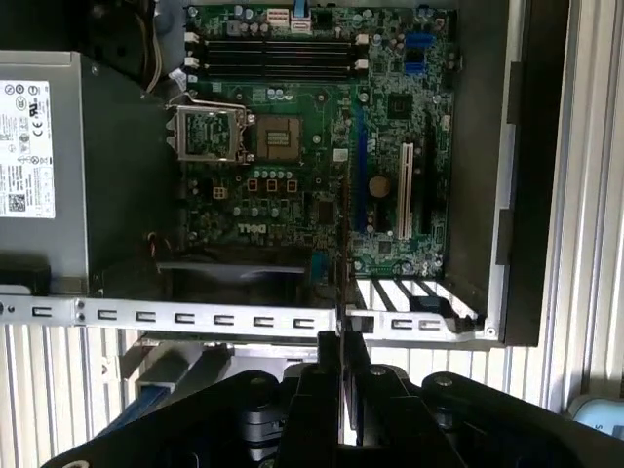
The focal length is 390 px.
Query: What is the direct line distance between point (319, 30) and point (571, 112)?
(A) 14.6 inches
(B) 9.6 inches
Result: (B)
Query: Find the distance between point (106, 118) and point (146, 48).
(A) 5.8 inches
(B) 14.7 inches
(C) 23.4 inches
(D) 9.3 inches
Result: (A)
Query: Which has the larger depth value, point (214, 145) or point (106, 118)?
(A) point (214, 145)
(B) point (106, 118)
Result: (A)
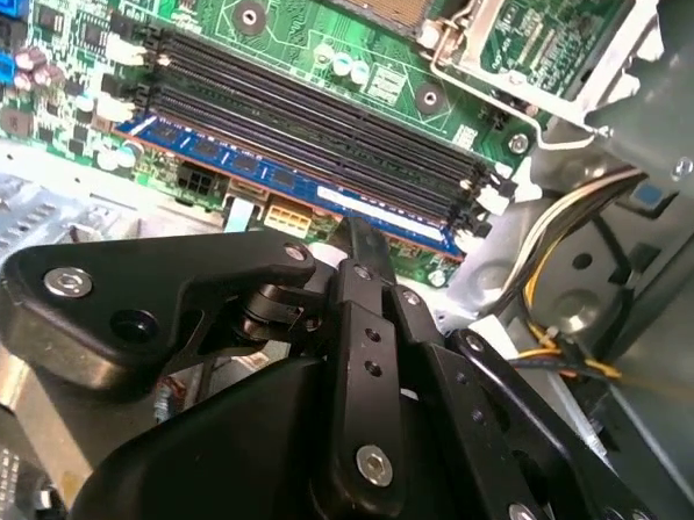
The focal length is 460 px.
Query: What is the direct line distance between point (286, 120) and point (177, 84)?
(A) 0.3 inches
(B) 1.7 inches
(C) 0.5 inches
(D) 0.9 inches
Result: (B)
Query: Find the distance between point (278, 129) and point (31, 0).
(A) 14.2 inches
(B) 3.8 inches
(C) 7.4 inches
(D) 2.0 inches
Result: (B)
